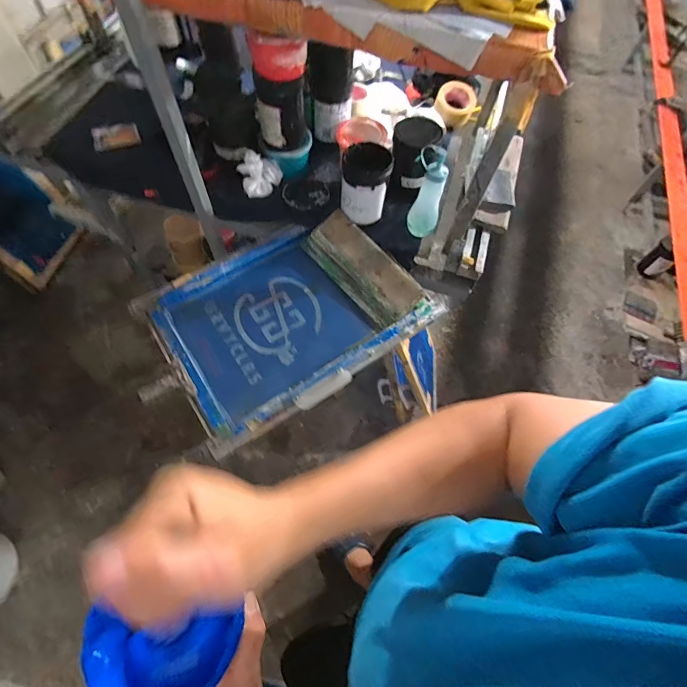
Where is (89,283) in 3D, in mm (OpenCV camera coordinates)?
(-1233, -291, 1836)

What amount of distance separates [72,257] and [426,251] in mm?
1859

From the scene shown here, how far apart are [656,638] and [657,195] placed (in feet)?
8.532

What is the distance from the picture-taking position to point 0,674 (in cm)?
109.0

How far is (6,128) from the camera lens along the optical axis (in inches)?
39.67

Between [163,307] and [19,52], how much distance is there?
1.706 metres

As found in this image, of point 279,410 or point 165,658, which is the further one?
point 279,410

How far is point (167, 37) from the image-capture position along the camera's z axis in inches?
46.61

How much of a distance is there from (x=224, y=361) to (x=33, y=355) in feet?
4.503

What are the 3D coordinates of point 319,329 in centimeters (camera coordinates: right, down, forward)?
(-5.3, -3.1, 84.8)

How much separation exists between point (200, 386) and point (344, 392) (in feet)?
2.698

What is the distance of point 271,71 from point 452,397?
53.76 inches

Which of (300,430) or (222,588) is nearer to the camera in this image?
(222,588)

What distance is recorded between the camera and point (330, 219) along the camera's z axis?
0.890 metres

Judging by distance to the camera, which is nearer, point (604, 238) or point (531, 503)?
point (531, 503)

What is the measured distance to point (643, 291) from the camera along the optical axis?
5.910 ft

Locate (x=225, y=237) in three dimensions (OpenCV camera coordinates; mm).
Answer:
(-319, -286, 1020)

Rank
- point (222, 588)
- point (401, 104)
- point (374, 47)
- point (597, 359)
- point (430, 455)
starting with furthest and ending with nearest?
point (597, 359), point (401, 104), point (374, 47), point (430, 455), point (222, 588)

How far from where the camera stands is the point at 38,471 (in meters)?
1.466

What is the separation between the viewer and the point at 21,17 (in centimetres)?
160.2

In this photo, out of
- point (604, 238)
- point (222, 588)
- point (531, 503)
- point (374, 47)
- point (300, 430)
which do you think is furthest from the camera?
point (604, 238)

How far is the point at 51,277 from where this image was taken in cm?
183.0

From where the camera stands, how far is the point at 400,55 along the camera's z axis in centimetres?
56.0
